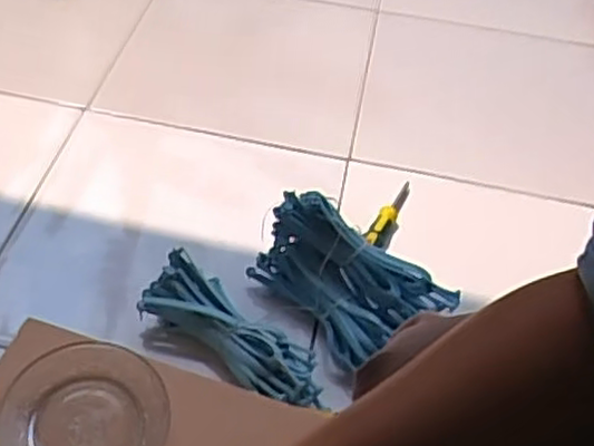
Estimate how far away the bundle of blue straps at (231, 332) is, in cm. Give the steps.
Edges: (150, 283), (320, 406)
Actual size ≈ 22.6 cm
Apparent size = sqrt((320 - 150)^2 + (406 - 283)^2) = 210 px
Focal length ≈ 760 px
Distance from the camera = focal length * actual size / apparent size = 760 * 22.6 / 210 = 81.8 cm
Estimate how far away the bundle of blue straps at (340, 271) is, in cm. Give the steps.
Edges: (283, 193), (451, 312)
Actual size ≈ 23.1 cm
Apparent size = sqrt((451 - 283)^2 + (312 - 193)^2) = 206 px
Distance from the camera = focal length * actual size / apparent size = 760 * 23.1 / 206 = 85.2 cm
